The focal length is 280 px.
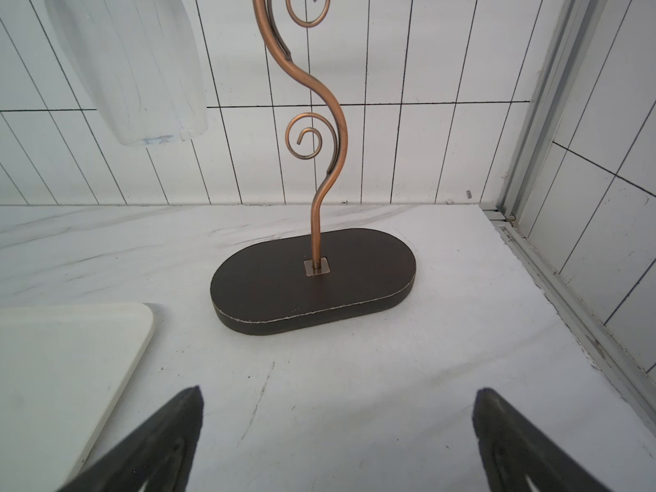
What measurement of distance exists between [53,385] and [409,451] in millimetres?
278

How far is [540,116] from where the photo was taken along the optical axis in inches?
14.70

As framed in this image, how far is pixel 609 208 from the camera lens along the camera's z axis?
0.29 m

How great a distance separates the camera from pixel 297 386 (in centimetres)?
21.9

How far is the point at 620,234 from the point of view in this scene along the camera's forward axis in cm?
28.1

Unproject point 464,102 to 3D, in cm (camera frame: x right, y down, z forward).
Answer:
(19.4, -19.0, 38.4)

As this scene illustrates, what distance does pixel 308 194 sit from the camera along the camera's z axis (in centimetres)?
46.6

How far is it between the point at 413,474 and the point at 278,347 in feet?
0.44

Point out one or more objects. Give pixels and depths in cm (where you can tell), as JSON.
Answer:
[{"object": "tray", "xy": [39, 361], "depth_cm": 24.5}, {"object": "glass", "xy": [138, 73]}, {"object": "stand", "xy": [313, 285], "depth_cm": 27.8}]

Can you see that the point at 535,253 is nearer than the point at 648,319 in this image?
No

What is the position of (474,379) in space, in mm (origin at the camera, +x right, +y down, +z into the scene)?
(116, 99, 215)

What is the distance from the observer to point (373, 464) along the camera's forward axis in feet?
0.58

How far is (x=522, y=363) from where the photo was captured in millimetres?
223

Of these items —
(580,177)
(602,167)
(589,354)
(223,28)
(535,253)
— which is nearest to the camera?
(589,354)

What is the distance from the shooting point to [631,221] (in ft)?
0.88

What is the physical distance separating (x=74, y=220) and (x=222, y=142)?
0.26 m

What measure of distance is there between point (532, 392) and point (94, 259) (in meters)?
0.49

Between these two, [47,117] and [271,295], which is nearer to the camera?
[271,295]
